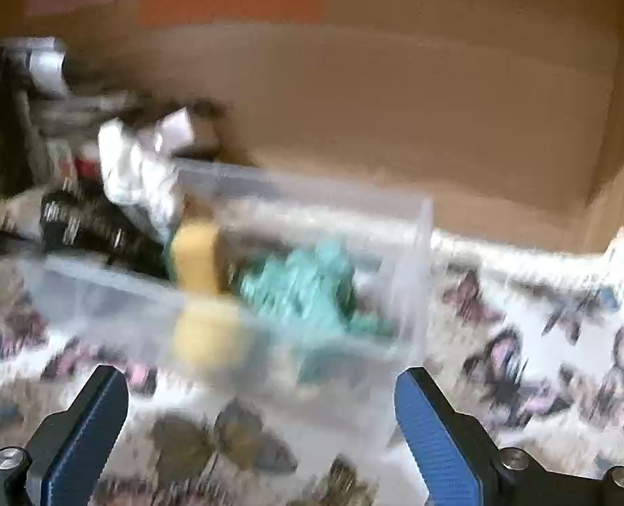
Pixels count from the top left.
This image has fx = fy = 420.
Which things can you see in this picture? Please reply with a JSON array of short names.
["clear plastic bin", "crumpled teal item", "yellow block-like item", "black item with pale lettering", "crumpled silvery-white item", "brown cardboard", "cloth with butterfly pattern", "two gripper fingers with blue pads"]
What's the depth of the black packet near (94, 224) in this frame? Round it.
About 9in.
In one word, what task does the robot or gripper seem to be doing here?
Tidying
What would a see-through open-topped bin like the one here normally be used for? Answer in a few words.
storing small items
